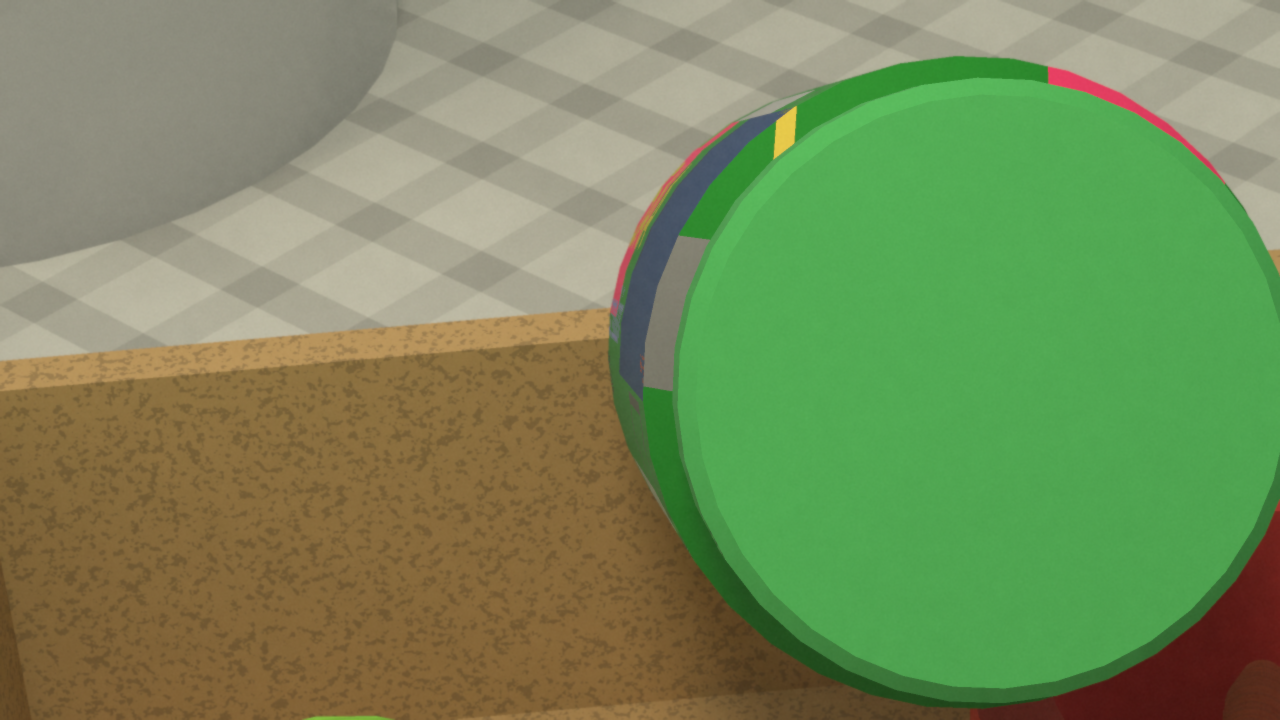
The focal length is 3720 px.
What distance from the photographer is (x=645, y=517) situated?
23.42 inches

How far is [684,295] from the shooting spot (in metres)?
0.445

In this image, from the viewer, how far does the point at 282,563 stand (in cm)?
59.5

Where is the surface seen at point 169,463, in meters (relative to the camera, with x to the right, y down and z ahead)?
(-0.074, 0.016, 0.583)

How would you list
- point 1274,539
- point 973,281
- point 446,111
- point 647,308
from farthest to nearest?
1. point 446,111
2. point 1274,539
3. point 647,308
4. point 973,281

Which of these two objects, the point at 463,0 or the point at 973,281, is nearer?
the point at 973,281

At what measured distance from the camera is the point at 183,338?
0.724 m

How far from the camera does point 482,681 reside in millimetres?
611

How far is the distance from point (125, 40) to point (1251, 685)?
0.997 ft

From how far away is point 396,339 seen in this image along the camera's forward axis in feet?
1.901

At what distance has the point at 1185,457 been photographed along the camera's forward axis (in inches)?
17.02

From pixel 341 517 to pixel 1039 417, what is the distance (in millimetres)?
186

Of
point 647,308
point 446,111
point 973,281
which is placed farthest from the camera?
point 446,111

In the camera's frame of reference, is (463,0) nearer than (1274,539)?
No

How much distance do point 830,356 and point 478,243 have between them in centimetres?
32.3

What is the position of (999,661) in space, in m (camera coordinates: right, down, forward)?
(0.042, 0.035, 0.432)

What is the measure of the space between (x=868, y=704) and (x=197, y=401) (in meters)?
0.122

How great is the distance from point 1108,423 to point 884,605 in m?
0.033

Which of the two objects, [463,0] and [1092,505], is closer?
[1092,505]

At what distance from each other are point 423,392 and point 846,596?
0.161 meters

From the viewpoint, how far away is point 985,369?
431mm

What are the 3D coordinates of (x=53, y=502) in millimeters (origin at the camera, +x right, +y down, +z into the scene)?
(-92, 22, 586)

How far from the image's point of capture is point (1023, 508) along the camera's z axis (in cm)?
43.2
